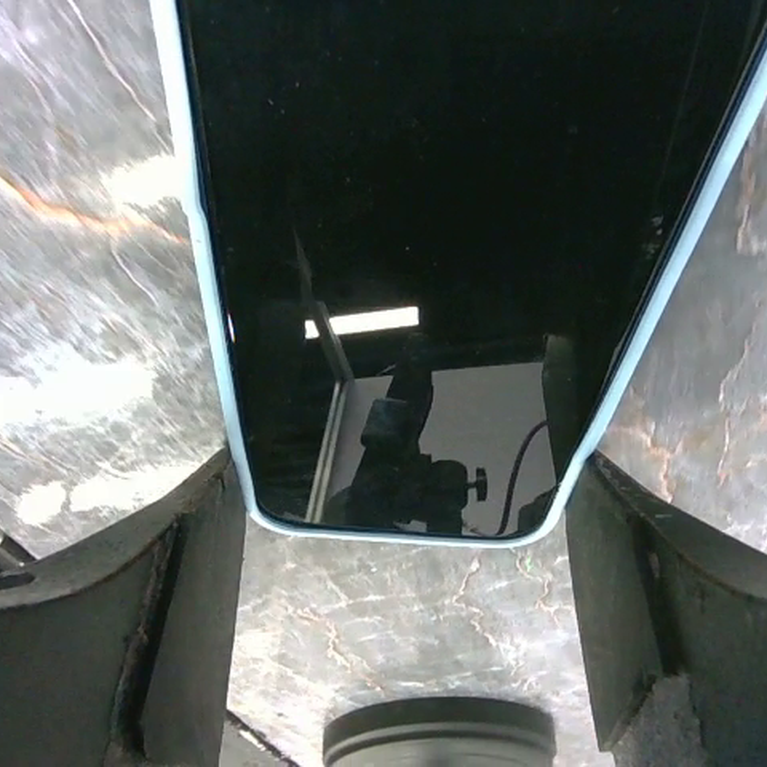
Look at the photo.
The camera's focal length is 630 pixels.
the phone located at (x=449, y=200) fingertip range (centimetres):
7.5
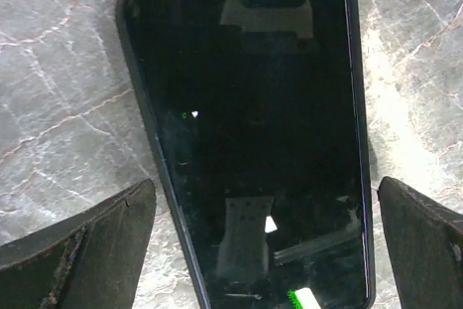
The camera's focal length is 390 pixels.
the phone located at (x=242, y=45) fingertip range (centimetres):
5.4
